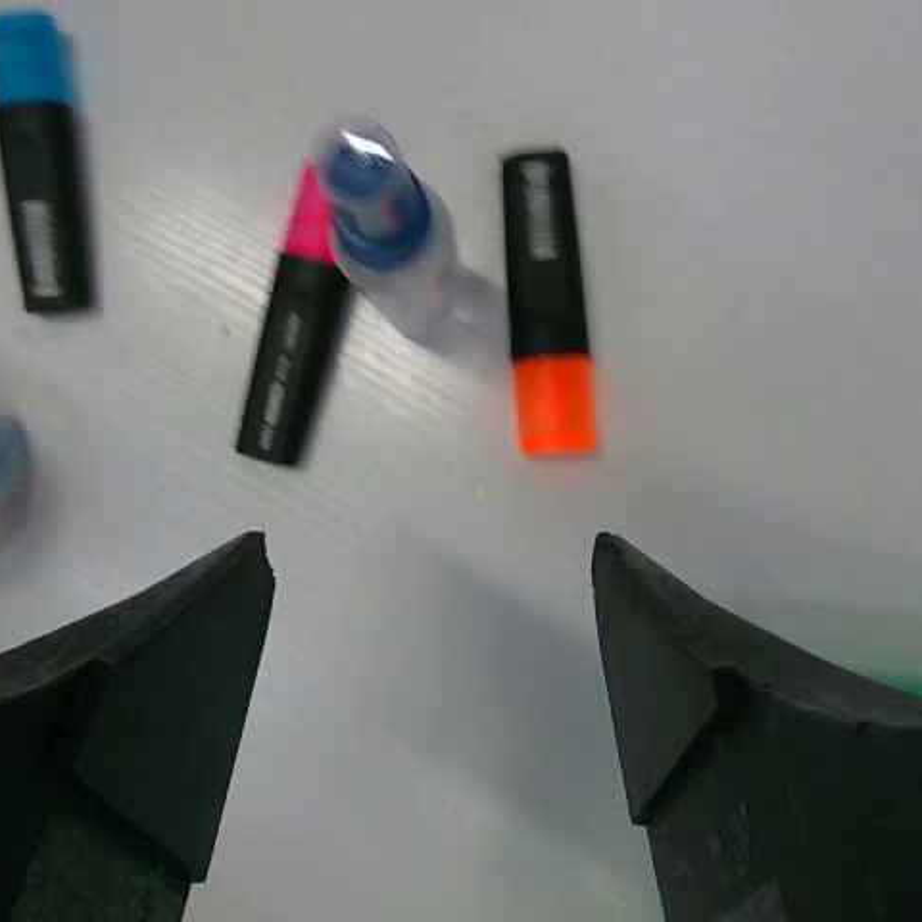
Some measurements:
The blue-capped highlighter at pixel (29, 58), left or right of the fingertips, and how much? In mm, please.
Left 146 mm
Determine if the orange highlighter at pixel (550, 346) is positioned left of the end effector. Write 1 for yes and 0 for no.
0
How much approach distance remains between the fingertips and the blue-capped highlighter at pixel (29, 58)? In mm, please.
193 mm
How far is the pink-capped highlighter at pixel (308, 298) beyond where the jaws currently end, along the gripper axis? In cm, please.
12.6 cm
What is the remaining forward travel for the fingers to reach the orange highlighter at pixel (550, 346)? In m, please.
0.110 m
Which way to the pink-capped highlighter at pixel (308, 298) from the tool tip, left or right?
Left
